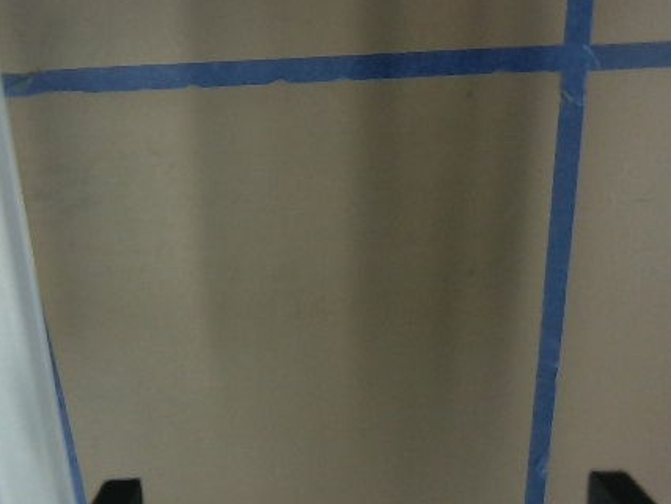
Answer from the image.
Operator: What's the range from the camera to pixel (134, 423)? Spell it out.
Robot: thirty-six centimetres
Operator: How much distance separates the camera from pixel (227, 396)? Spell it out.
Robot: thirty-six centimetres
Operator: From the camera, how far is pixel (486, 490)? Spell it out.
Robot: thirty-eight centimetres
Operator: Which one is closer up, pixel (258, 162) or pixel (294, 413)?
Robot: pixel (258, 162)
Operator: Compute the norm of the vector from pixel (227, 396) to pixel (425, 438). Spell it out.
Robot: ten centimetres
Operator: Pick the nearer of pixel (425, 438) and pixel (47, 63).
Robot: pixel (47, 63)
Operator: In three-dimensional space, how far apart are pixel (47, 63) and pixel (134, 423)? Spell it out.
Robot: eighteen centimetres
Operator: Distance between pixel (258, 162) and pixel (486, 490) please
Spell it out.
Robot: twenty-one centimetres
